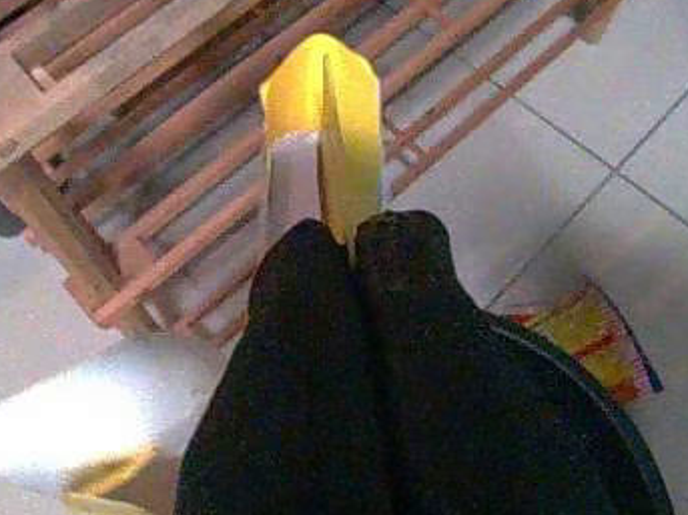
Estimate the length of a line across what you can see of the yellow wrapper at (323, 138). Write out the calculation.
True size ≈ 1.9 cm
Edges: (265, 142), (381, 136)
Apparent size = √((381 − 265)² + (142 − 136)²) = 116 px
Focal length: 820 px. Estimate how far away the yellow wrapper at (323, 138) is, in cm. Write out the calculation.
Depth = focal length × true size ÷ apparent size = 820 × 1.9 ÷ 116 = 13.4 cm
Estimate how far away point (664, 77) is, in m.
0.825
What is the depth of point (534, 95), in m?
0.825
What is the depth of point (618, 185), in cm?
77.8
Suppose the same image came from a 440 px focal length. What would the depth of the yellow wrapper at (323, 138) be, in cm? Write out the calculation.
Depth = focal length × true size ÷ apparent size = 440 × 1.9 ÷ 116 = 7.2 cm
